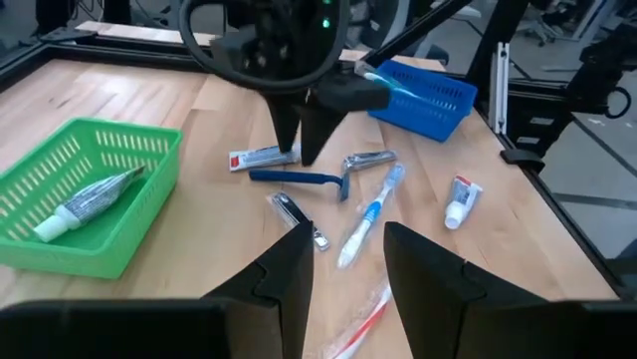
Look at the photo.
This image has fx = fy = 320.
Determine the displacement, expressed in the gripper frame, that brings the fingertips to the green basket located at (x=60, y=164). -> You'd move 10.0 in to the left, 1.2 in down and 7.4 in forward.
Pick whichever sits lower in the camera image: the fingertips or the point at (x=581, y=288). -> The point at (x=581, y=288) is lower in the camera image.
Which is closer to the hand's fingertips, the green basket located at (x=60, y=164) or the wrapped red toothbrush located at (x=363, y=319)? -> That's the wrapped red toothbrush.
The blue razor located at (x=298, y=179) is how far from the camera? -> 14.3 in.
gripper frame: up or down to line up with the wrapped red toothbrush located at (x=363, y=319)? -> You'd move down.
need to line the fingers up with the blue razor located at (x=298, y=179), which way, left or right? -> Left.
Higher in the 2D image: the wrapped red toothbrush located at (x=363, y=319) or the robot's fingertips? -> In the 2D image, the robot's fingertips appear higher than the wrapped red toothbrush located at (x=363, y=319).
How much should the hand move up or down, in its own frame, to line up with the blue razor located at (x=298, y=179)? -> The gripper's vertical error to the blue razor located at (x=298, y=179), expressed in its own frame, is 2.6 in down.
